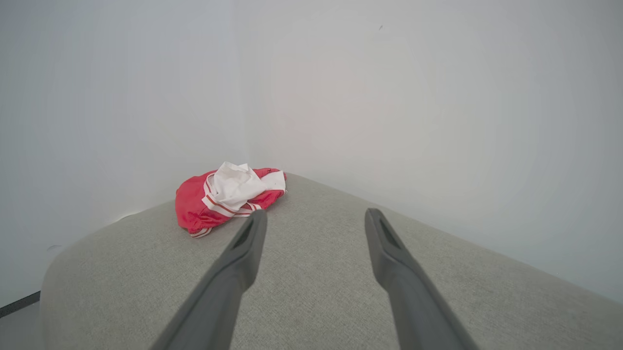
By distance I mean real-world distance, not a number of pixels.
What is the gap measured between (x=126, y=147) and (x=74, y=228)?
0.281 m

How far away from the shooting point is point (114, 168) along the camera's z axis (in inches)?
28.03

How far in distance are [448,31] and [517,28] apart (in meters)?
0.102

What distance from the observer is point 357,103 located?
58.0cm

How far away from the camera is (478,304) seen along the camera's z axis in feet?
0.890

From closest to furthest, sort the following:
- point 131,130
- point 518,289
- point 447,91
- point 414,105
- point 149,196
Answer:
point 518,289, point 447,91, point 414,105, point 131,130, point 149,196

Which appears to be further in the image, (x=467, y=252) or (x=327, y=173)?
(x=327, y=173)

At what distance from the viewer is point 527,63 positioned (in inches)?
14.55

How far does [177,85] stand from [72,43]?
0.258m

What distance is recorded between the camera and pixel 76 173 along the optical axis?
65.1 cm

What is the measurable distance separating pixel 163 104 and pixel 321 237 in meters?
0.680

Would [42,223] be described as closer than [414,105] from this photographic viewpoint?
No

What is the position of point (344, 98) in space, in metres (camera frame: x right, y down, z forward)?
(0.086, -0.187, 0.599)

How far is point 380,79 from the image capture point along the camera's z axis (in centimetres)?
52.7

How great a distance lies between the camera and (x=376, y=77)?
529 mm

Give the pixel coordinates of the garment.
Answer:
(224, 197)

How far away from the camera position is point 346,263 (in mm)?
323

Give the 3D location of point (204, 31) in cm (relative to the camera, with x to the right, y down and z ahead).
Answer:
(-33.0, -44.5, 74.3)
